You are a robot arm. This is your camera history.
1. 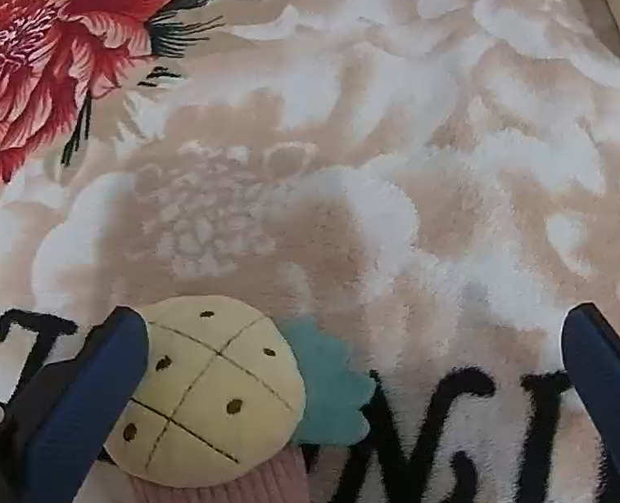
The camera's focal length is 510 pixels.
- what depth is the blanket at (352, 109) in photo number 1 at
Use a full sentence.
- From the lens, the blanket at (352, 109) in photo number 1 is about 21.2 centimetres away.
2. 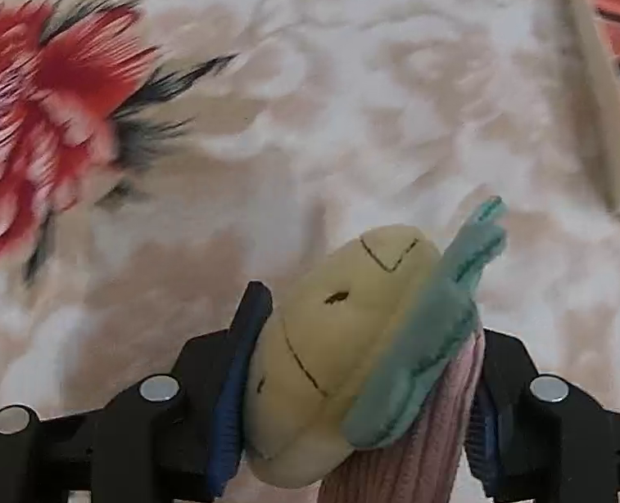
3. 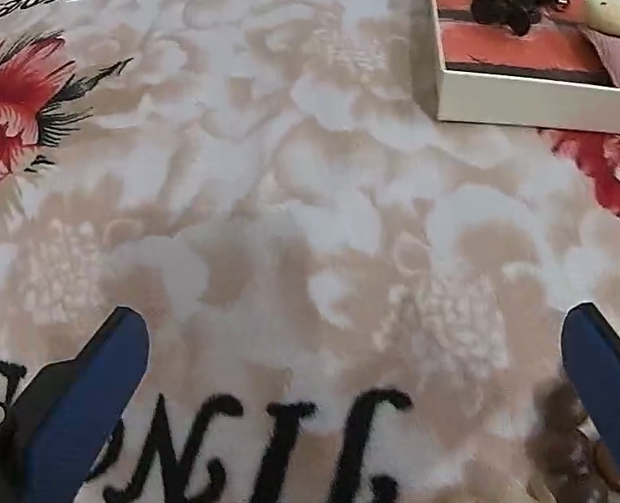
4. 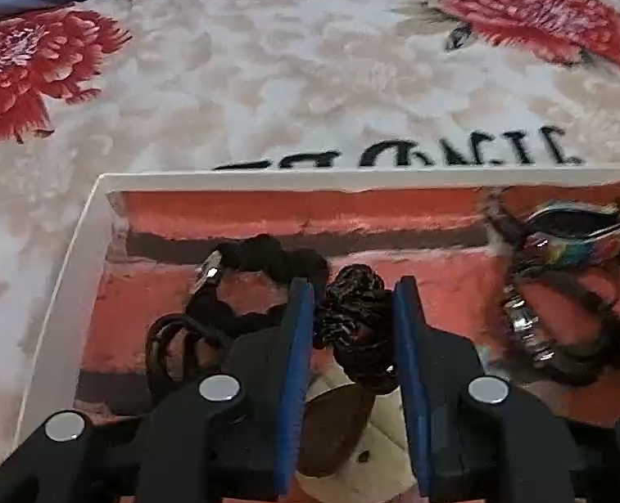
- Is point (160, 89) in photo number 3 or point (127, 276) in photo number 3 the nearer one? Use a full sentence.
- Of point (160, 89) in photo number 3 and point (127, 276) in photo number 3, nearest the camera position is point (127, 276) in photo number 3.
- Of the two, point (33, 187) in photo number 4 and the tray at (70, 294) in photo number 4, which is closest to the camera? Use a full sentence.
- Between point (33, 187) in photo number 4 and the tray at (70, 294) in photo number 4, the one closer to the camera is the tray at (70, 294) in photo number 4.
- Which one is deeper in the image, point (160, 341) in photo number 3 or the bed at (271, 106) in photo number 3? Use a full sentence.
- Measured from the camera, the farther of the bed at (271, 106) in photo number 3 and point (160, 341) in photo number 3 is the bed at (271, 106) in photo number 3.
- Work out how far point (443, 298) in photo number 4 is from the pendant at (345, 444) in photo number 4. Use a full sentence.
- The direct distance between point (443, 298) in photo number 4 and the pendant at (345, 444) in photo number 4 works out to 11.1 centimetres.
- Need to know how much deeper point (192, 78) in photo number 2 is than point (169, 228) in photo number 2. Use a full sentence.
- The difference in camera distance, point (192, 78) in photo number 2 minus point (169, 228) in photo number 2, is 5.5 centimetres.
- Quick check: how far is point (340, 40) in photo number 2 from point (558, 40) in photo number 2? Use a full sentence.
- Measured point to point, point (340, 40) in photo number 2 and point (558, 40) in photo number 2 are 15.8 centimetres apart.
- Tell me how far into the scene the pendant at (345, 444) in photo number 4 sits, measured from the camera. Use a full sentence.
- Measured from the camera, the pendant at (345, 444) in photo number 4 is 14.4 centimetres away.
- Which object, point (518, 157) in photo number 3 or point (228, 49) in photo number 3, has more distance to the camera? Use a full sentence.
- Between point (518, 157) in photo number 3 and point (228, 49) in photo number 3, the greater distance from the camera belongs to point (228, 49) in photo number 3.
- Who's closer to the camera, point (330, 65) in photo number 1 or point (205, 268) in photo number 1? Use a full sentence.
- In the depth comparison of point (330, 65) in photo number 1 and point (205, 268) in photo number 1, the closer one is point (205, 268) in photo number 1.
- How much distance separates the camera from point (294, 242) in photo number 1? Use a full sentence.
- The depth of point (294, 242) in photo number 1 is 18.1 centimetres.
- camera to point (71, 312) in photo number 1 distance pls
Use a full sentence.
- In camera coordinates, point (71, 312) in photo number 1 has a depth of 17.5 centimetres.
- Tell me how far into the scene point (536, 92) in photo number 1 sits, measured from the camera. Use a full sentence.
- Along the camera's viewing axis, point (536, 92) in photo number 1 is 20.5 centimetres out.
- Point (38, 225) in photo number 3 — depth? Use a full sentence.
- Seen from the camera, point (38, 225) in photo number 3 lies at a depth of 25.6 centimetres.
